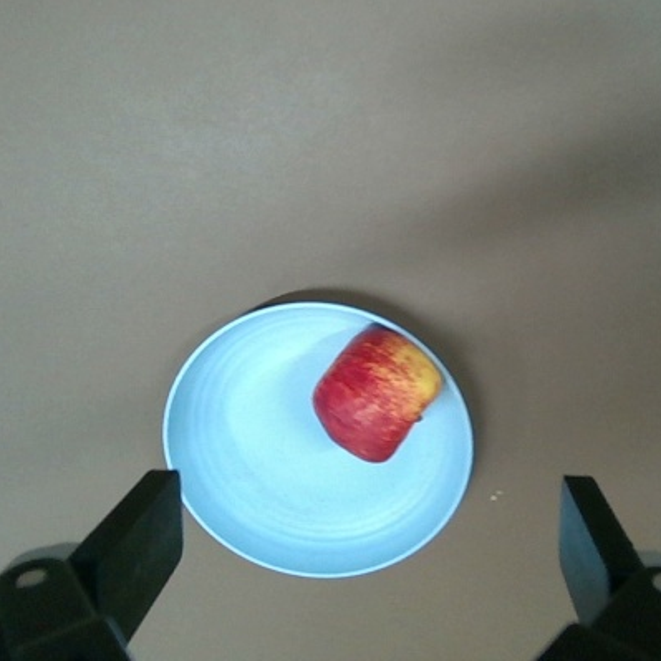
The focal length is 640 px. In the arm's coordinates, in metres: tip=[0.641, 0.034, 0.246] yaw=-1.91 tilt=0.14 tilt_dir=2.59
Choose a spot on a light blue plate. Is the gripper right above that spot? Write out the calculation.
Light blue plate: at (280, 494)
Where the gripper would land: (407, 281)
Error right in the image ≈ -0.091 m
Error up in the image ≈ -0.149 m
Image right, in the arm's axes = (cos(yaw), sin(yaw)) = (cos(-1.91), sin(-1.91)) = (-0.333, -0.943)
Image up, in the arm's axes = (-sin(yaw), cos(yaw)) = (0.943, -0.333)
Move = error right * image right + error up * image up = -0.091 * (-0.333, -0.943) + (-0.149) * (0.943, -0.333) = (-0.110, 0.135) m
Goal = tip + move = (0.641, 0.034) + (-0.110, 0.135) = (0.531, 0.169) m
Length of the move = sqrt((-0.110)^2 + 0.135^2) = 0.174 m
Lined up (within 0.02 m)? 0.174 >= 0.02, so no
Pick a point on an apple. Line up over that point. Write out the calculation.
Apple: at (376, 388)
Where the gripper would land: (407, 281)
Error right in the image ≈ -0.016 m
Error up in the image ≈ -0.043 m
Image right, in the arm's axes = (cos(yaw), sin(yaw)) = (cos(-1.91), sin(-1.91)) = (-0.333, -0.943)
Image up, in the arm's axes = (-sin(yaw), cos(yaw)) = (0.943, -0.333)
Move = error right * image right + error up * image up = -0.016 * (-0.333, -0.943) + (-0.043) * (0.943, -0.333) = (-0.035, 0.029) m
Goal = tip + move = (0.641, 0.034) + (-0.035, 0.029) = (0.606, 0.063) m
Length of the move = sqrt((-0.035)^2 + 0.029^2) = 0.045 m
Already lined up (within 0.02 m)? 0.045 >= 0.02, so no
